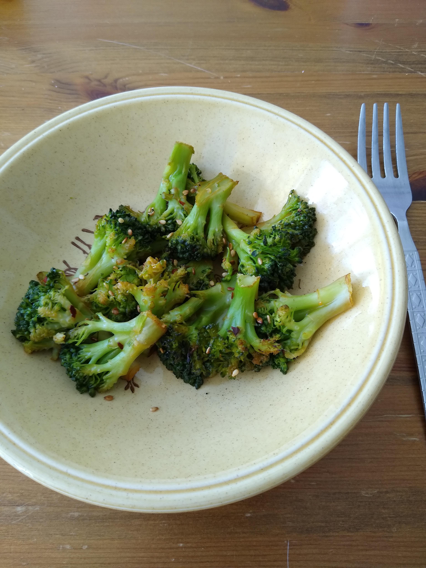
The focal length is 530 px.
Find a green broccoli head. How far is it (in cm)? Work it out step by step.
Location: (107, 351)
Edge pixels: (66, 372), (159, 320)
Size in pixels = sqrt((159 - 66)^2 + (372 - 320)^2) = 107 px
Real size: about 4.3 cm
Depth = focal length * real size / size in pixels = 530 * 4.3 / 107 = 21.3 cm
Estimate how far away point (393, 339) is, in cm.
18.7
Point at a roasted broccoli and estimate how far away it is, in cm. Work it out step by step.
Location: (217, 335)
Edge pixels: (173, 372), (258, 282)
Size in pixels = sqrt((258 - 173)^2 + (372 - 282)^2) = 124 px
Real size: about 5.1 cm
Depth = focal length * real size / size in pixels = 530 * 5.1 / 124 = 21.8 cm
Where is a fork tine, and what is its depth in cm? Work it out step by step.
Location: (400, 146)
Edge pixels: (397, 103), (403, 176)
Size in pixels = sqrt((403 - 397)^2 + (176 - 103)^2) = 73 px
Real size: about 3.9 cm
Depth = focal length * real size / size in pixels = 530 * 3.9 / 73 = 28.3 cm
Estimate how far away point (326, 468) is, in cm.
21.6
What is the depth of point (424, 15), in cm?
33.4
